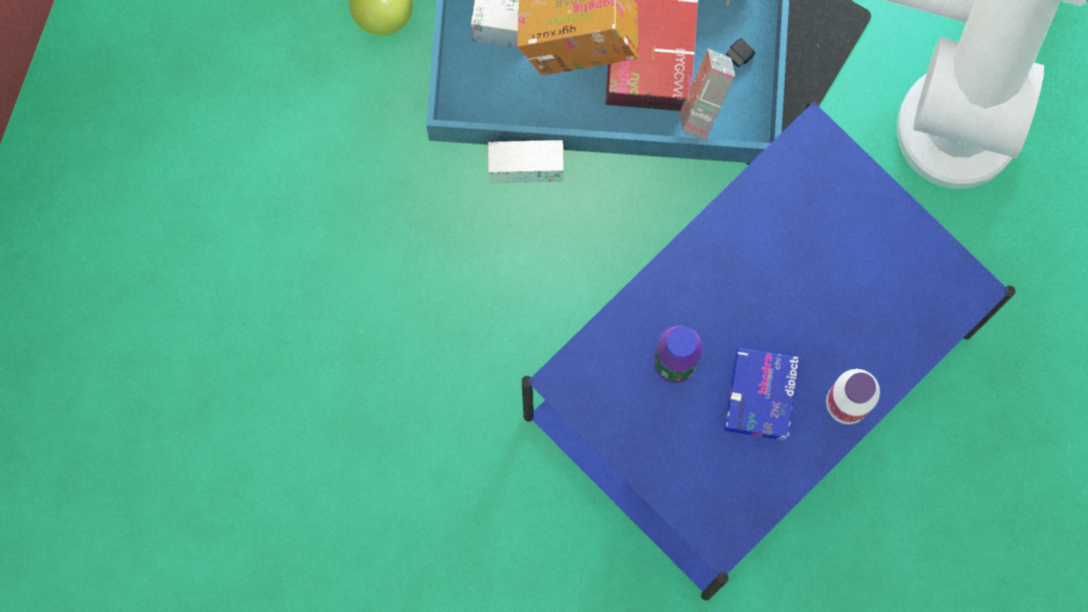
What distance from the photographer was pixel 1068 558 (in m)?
2.956

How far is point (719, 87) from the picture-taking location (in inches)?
114.21

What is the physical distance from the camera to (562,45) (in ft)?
9.613

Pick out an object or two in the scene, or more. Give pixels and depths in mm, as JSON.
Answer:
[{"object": "box", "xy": [525, 161], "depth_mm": 2972}]

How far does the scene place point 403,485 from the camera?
9.745 feet

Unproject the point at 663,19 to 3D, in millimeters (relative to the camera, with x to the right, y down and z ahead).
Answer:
(136, -326, 2993)

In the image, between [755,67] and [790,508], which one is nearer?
[790,508]

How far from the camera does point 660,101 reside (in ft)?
9.845

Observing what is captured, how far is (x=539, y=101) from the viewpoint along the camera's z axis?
304.1 centimetres

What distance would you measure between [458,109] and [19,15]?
507 mm

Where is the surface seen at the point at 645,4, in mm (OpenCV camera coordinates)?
(116, -344, 2995)

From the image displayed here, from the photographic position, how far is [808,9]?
3.063 metres

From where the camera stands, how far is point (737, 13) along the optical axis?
3059 millimetres

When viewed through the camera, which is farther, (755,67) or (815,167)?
(755,67)

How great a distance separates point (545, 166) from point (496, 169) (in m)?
0.055

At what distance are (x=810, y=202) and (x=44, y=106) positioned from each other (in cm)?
91.9

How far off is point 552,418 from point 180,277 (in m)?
0.457
